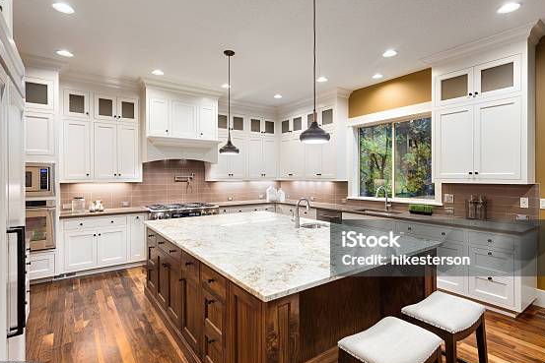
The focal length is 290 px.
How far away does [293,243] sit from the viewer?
2263 mm

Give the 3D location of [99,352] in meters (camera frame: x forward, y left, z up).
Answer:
(2.39, 1.40, -1.38)

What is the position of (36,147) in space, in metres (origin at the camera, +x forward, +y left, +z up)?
(3.76, 2.99, 0.44)

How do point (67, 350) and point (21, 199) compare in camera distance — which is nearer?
point (21, 199)

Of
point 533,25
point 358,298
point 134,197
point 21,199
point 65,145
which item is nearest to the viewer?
point 21,199

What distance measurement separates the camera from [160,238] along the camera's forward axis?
2.93m

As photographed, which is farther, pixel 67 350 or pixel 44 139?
pixel 44 139

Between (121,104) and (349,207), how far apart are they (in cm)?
402

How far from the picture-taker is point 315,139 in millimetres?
2526

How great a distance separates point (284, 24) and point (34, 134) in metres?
3.39

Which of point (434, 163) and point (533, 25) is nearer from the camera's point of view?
point (533, 25)

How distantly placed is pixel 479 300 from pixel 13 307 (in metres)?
3.88

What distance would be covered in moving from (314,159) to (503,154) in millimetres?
2914

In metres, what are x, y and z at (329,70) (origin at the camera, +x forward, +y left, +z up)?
(4.09, -0.80, 1.56)

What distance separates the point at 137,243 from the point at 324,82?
3.87 metres

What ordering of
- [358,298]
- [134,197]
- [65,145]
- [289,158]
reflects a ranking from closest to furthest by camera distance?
[358,298], [65,145], [134,197], [289,158]

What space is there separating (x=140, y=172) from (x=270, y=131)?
2.81 m

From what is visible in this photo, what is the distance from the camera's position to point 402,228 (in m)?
3.82

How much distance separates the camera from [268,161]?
20.7ft

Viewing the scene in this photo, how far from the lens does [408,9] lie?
257 centimetres

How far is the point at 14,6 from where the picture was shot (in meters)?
2.52

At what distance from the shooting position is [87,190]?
4.60 meters

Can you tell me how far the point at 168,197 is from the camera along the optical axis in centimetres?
530
